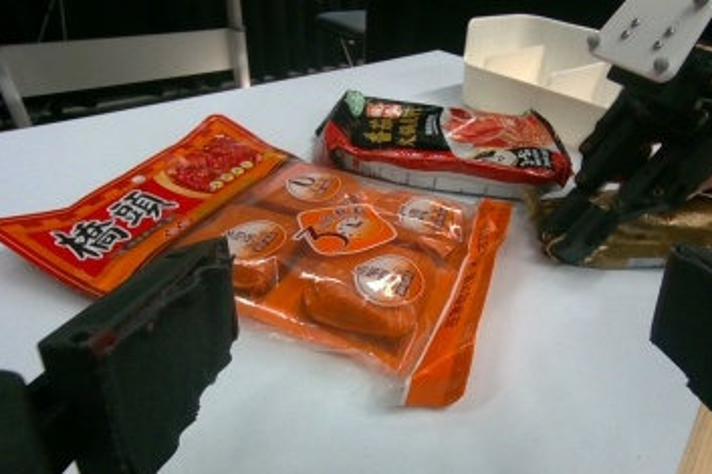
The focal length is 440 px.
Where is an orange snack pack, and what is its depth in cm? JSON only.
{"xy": [89, 241], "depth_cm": 24.6}
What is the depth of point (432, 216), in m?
0.274
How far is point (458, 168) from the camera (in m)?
0.333
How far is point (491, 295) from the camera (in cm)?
25.6
